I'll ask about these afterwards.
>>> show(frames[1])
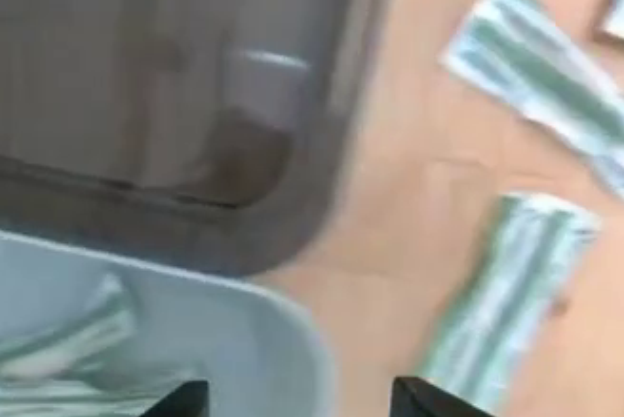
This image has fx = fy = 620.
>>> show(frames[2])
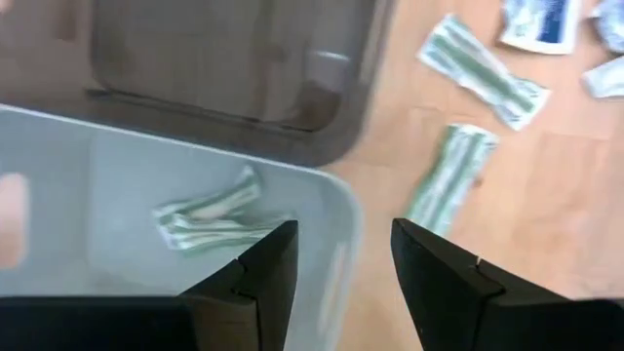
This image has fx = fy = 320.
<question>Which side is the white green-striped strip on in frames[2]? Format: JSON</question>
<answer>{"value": "right"}</answer>
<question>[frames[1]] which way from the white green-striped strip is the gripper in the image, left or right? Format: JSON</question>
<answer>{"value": "left"}</answer>
